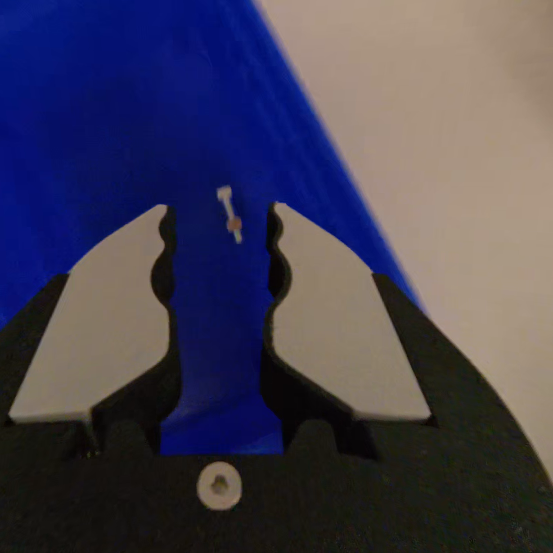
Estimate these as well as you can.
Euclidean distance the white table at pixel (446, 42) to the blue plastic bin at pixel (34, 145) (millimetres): 310
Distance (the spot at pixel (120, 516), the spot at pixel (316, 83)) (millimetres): 273
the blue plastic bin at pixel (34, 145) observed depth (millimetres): 244
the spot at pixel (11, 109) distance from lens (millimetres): 223
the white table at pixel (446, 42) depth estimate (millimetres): 259
